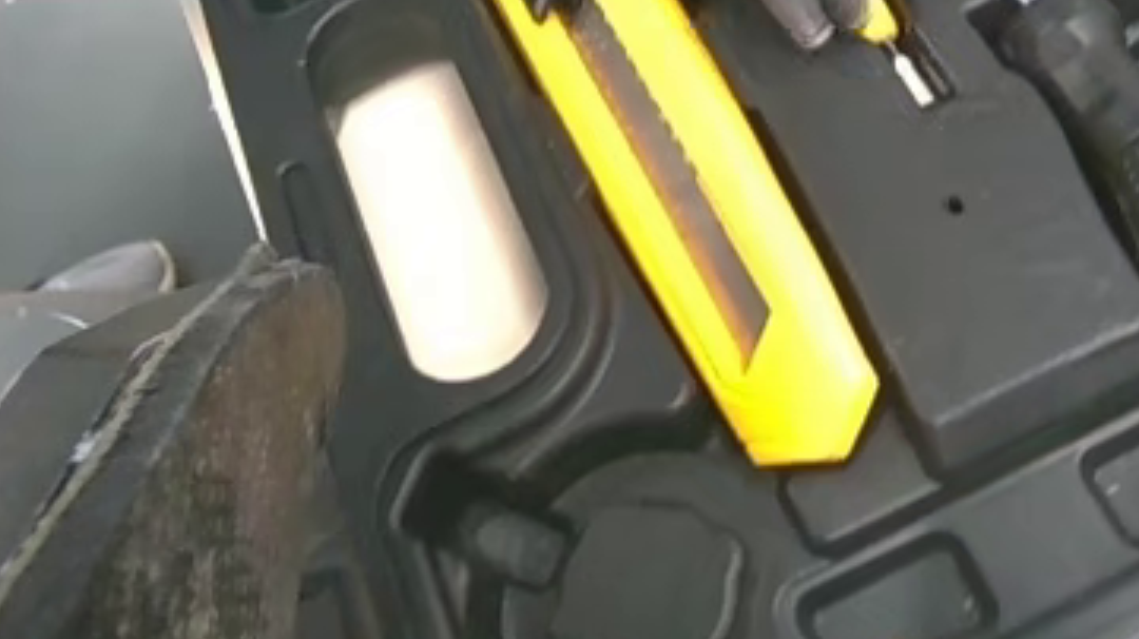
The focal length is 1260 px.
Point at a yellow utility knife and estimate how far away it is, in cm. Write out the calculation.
Pixel: (602, 30)
Edge pixels: (595, 182), (739, 108)
Span in pixels = sqrt((739 - 595)^2 + (182 - 108)^2) = 162 px
Physical span ≈ 2.7 cm
Distance = focal length * physical span / span in pixels = 1260 * 2.7 / 162 = 21.0 cm
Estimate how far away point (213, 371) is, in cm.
7.5
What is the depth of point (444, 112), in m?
0.243
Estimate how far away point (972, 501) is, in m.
0.181
